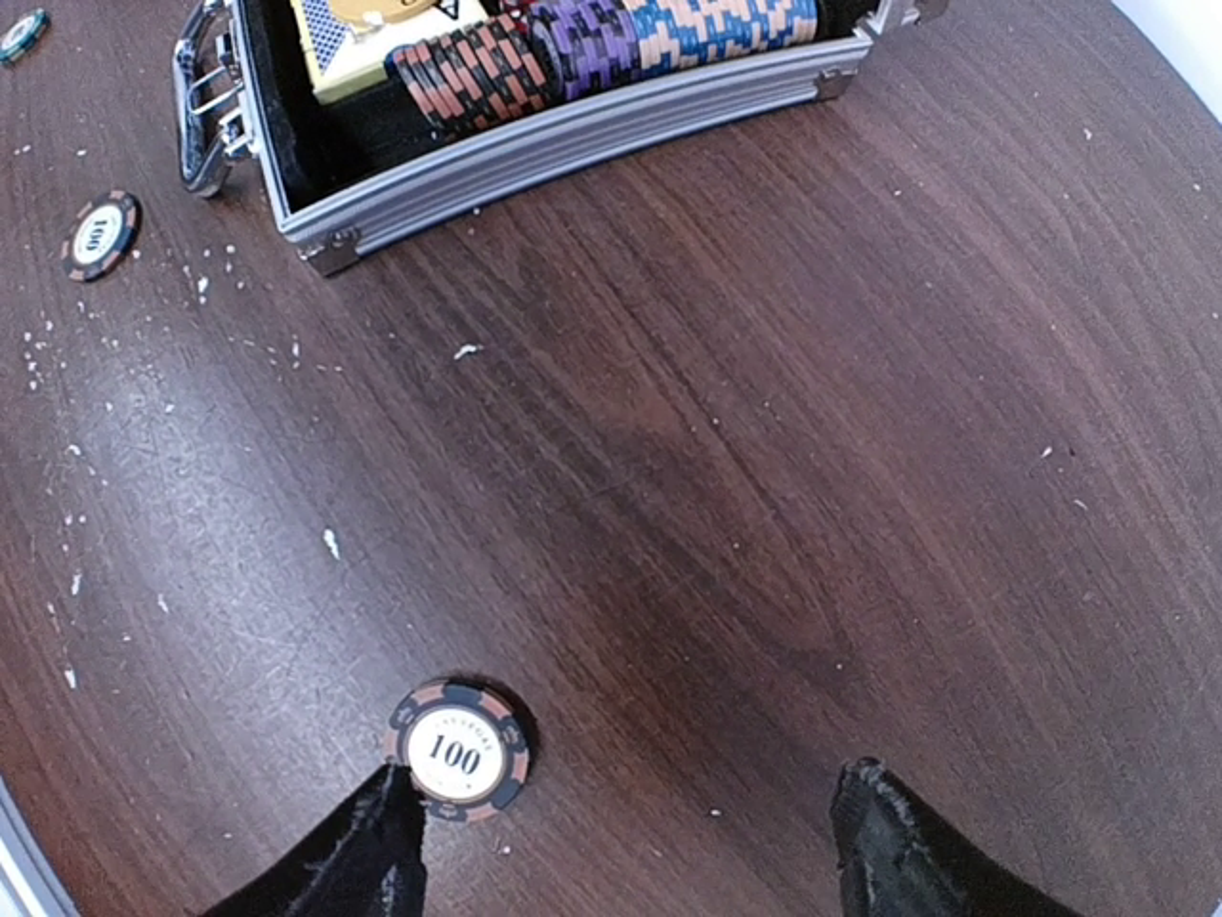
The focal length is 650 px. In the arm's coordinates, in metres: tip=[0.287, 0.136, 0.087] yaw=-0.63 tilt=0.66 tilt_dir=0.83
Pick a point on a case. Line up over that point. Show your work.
Case: pixel (354, 186)
Spot straight below the gripper: (607, 722)
Offset right in the image ~ -0.071 m
Offset up in the image ~ 0.142 m
Image right, in the arm's axes = (cos(yaw), sin(yaw)) = (cos(-0.63), sin(-0.63)) = (0.808, -0.589)
Image up, in the arm's axes = (-sin(yaw), cos(yaw)) = (0.589, 0.808)
Move = offset right * image right + offset up * image up = -0.071 * (0.808, -0.589) + 0.142 * (0.589, 0.808) = (0.026, 0.157) m
Goal = tip + move = (0.287, 0.136) + (0.026, 0.157) = (0.313, 0.293) m
Length of the move = sqrt(0.026**2 + 0.157**2) = 0.159 m
Lined up before the move (within 0.02 m)? 0.159 >= 0.02, so no
